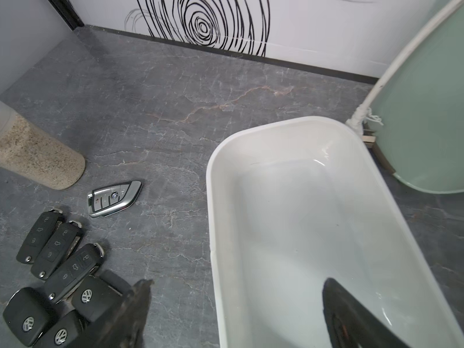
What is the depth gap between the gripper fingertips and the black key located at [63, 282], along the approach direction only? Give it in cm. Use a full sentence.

Projected onto the approach axis, the distance from the fingertips to the black key located at [63, 282] comes to 8.7 cm.

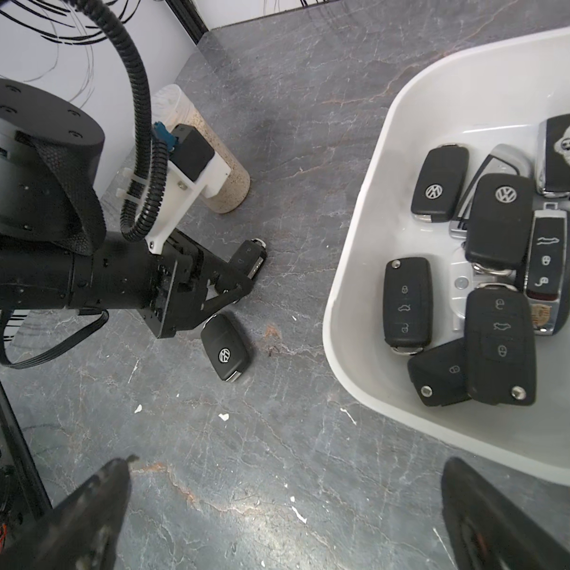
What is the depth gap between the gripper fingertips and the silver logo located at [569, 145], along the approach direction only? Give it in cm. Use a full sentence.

Projected onto the approach axis, the distance from the fingertips to the silver logo located at [569, 145] comes to 17.0 cm.

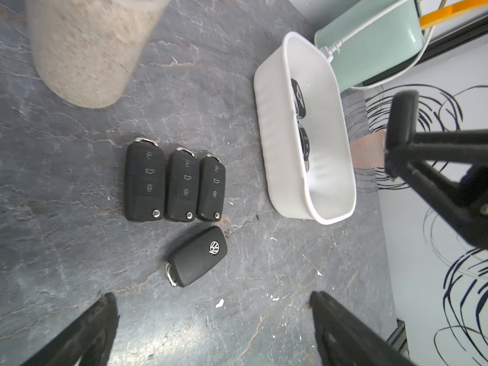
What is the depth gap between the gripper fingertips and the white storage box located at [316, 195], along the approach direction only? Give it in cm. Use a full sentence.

Projected onto the approach axis, the distance from the fingertips to the white storage box located at [316, 195] comes to 25.8 cm.

